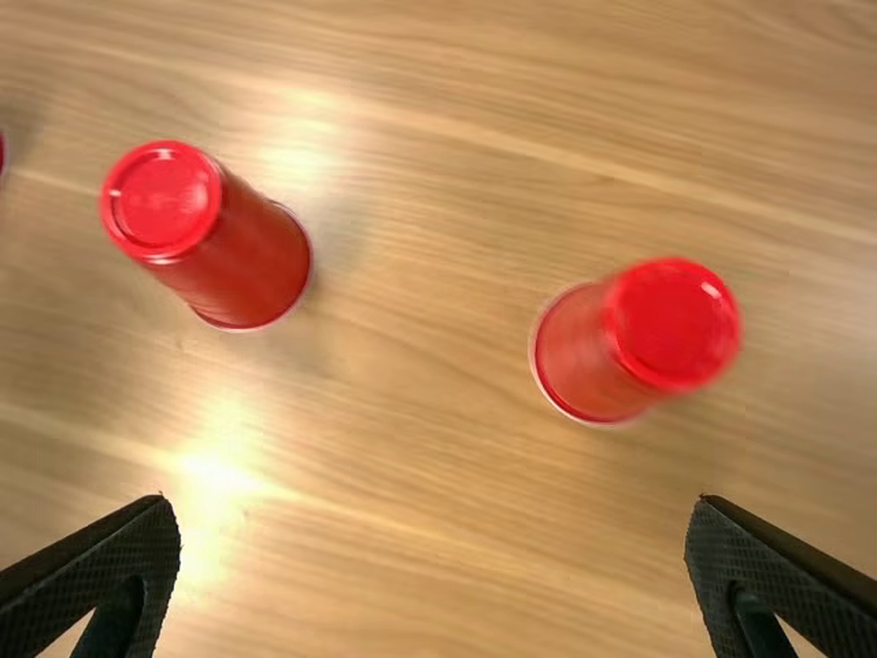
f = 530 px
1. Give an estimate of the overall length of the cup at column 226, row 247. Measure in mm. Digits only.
133
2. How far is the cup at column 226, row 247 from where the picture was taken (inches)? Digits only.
10.8
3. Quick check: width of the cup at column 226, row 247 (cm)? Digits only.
6.9
